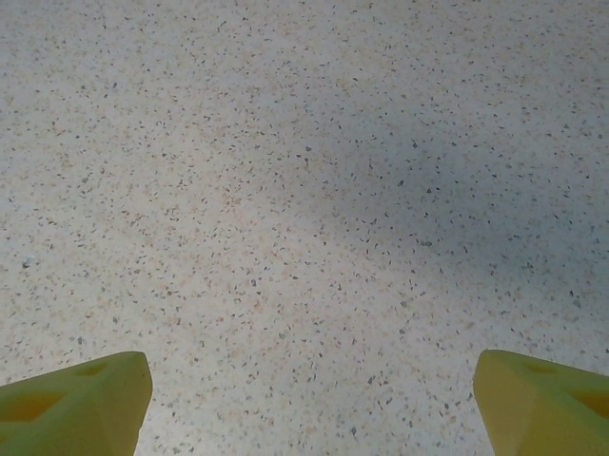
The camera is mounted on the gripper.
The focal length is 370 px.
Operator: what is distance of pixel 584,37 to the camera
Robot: 28.7 cm
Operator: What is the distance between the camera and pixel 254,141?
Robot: 28.0 cm
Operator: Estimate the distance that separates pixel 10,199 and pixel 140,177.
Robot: 10.1 cm
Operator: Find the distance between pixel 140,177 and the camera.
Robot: 27.8 cm
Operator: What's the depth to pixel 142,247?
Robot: 26.3 cm
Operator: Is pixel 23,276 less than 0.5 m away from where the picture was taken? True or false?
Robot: true
